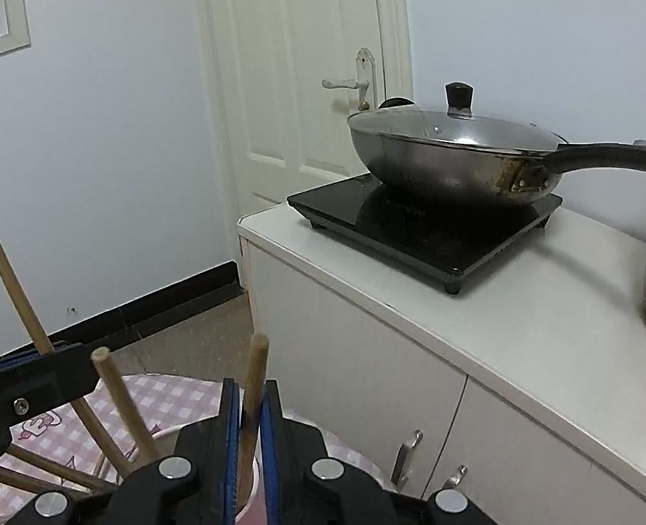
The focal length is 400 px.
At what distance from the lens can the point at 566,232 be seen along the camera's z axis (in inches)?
21.76

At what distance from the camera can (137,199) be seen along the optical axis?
4.840ft

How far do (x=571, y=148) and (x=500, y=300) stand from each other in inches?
6.90

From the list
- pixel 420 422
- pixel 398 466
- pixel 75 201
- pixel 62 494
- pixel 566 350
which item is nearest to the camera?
pixel 62 494

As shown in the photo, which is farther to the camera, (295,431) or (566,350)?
(566,350)

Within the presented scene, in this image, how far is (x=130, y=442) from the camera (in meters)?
0.315

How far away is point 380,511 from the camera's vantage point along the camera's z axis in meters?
0.066

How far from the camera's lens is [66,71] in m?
1.115

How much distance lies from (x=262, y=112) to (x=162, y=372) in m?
1.015

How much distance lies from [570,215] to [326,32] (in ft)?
2.424

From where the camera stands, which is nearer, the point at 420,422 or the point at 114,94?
the point at 420,422

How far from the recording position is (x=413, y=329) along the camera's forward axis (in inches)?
14.58

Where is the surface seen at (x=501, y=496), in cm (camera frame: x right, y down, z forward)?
(19.2, 22.4, 32.1)

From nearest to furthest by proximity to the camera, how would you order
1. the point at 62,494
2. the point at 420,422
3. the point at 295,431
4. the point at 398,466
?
the point at 62,494
the point at 295,431
the point at 420,422
the point at 398,466

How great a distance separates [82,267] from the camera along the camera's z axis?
4.619 ft

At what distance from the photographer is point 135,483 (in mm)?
63

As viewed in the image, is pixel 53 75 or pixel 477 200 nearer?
pixel 477 200

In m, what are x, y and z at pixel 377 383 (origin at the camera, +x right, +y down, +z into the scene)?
(0.065, 0.137, 0.442)

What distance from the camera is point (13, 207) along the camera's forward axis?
1145 millimetres

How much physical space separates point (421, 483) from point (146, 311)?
5.013 feet

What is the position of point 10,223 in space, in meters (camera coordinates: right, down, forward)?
(-1.145, -0.174, 1.151)

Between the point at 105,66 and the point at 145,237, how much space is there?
2.419ft

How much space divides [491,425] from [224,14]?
148.0cm
